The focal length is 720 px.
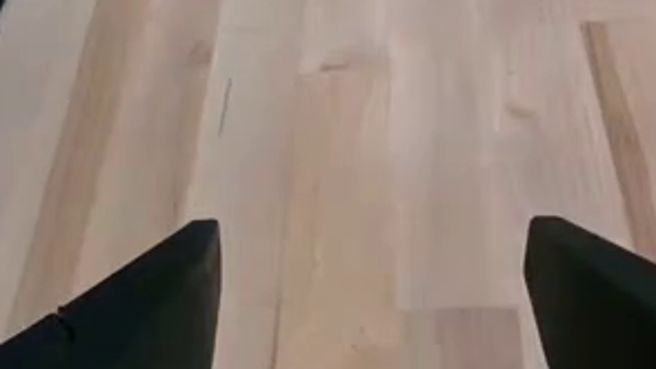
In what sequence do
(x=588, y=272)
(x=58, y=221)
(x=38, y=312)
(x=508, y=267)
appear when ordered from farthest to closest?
(x=58, y=221) > (x=38, y=312) > (x=508, y=267) > (x=588, y=272)

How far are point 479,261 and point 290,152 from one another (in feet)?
0.316

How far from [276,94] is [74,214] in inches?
4.19

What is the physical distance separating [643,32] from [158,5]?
0.248m

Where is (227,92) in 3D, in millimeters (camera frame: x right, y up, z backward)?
(-48, 45, -346)

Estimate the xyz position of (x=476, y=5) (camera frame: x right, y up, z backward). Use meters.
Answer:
(0.072, 0.087, -0.346)

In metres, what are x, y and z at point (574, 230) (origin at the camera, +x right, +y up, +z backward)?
(0.034, -0.006, -0.102)

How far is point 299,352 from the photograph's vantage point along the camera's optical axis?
0.268 metres

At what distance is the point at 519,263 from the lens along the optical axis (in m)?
0.270

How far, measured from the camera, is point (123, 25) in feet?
1.275

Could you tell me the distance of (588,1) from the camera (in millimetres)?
333

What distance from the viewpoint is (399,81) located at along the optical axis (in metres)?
0.330

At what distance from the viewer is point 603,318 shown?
3.33 inches

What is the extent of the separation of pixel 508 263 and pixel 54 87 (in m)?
0.245

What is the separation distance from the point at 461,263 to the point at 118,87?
19.5 centimetres

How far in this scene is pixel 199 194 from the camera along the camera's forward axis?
0.317 metres

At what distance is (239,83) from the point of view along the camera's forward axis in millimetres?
348

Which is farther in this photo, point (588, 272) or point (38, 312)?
point (38, 312)

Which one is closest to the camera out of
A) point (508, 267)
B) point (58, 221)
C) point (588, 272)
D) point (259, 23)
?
point (588, 272)

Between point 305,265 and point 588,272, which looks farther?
point 305,265

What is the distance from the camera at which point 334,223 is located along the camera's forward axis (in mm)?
295

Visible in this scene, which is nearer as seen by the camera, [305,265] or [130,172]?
[305,265]

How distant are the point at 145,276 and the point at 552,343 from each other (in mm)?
54
